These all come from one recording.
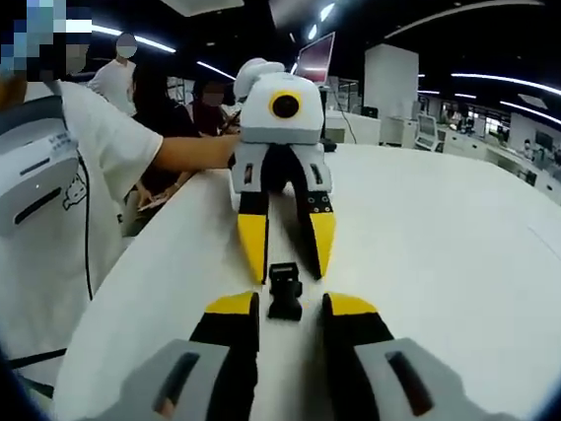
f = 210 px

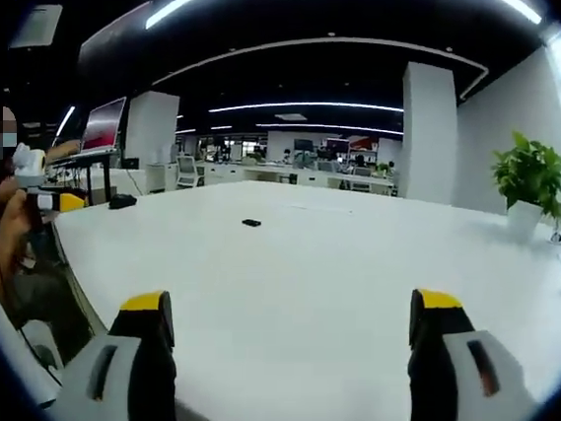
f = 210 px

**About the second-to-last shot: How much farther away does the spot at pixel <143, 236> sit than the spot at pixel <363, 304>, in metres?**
0.099 metres

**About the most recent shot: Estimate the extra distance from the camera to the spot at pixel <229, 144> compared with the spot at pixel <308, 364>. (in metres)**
5.436 metres

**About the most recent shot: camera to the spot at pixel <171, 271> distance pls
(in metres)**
0.240 metres

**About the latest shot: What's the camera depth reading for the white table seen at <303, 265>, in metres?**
0.303 metres

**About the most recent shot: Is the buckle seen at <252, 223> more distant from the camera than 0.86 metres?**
No

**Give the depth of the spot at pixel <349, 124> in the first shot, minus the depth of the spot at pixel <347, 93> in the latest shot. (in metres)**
-2.133 metres

